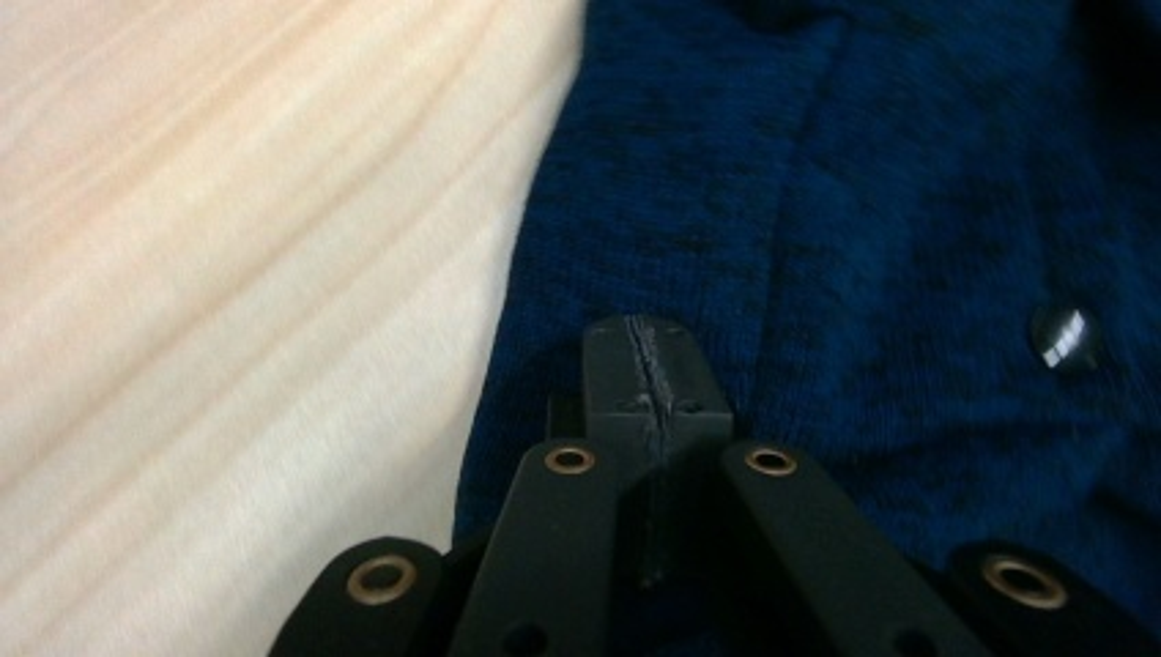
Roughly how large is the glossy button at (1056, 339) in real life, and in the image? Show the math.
Physical span: about 1.3 cm
Endpoints: (1030, 339), (1099, 339)
Span in the image = 1099 - 1030 = 69 px
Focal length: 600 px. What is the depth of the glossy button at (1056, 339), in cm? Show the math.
Distance from the camera = focal length * physical span / span in the image = 600 * 1.3 / 69 = 11.3 cm
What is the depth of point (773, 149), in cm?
11.6
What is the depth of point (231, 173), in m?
0.127
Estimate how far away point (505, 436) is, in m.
0.096
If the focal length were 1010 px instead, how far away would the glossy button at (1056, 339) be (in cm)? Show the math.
Distance from the camera = focal length * physical span / span in the image = 1010 * 1.3 / 69 = 19.0 cm
